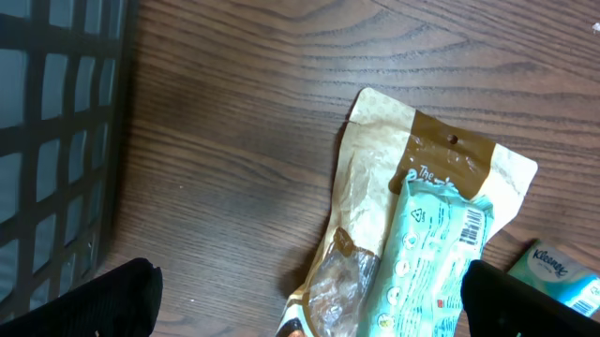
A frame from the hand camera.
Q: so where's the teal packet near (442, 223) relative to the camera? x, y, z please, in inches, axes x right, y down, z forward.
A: (3.8, 1.4, 8.1)
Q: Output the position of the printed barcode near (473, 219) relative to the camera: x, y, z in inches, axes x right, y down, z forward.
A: (4.8, 1.4, 8.4)
